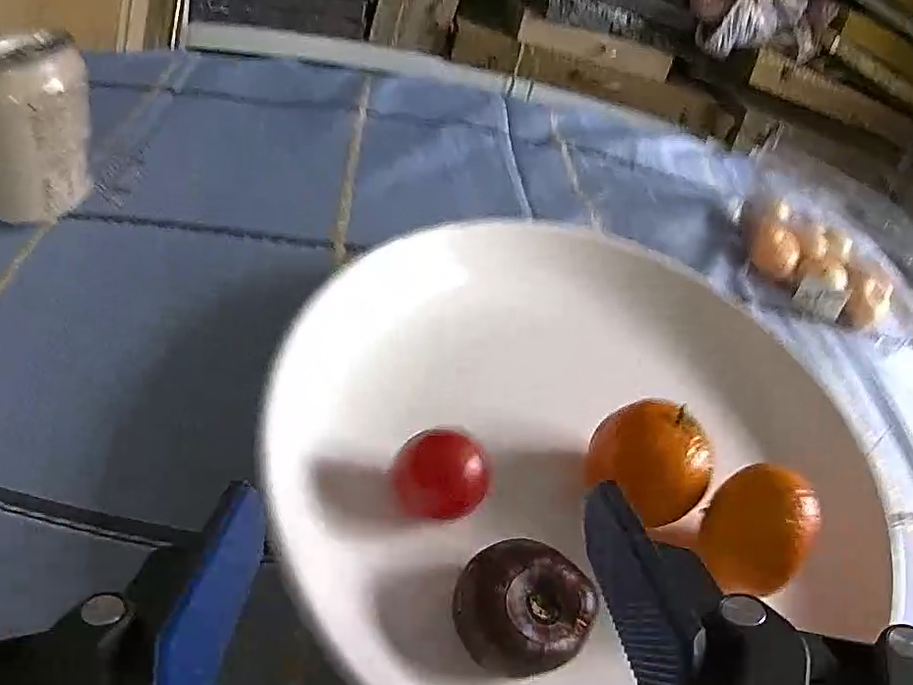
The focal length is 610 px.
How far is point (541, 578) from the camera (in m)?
0.161
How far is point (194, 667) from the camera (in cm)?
7.2
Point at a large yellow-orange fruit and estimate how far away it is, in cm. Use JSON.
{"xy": [649, 445], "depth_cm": 19.1}
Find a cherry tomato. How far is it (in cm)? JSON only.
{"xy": [442, 467], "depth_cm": 17.9}
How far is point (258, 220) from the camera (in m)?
0.305
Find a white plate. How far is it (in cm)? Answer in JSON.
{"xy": [518, 334], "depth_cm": 27.0}
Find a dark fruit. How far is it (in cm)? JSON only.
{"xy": [523, 604], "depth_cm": 15.5}
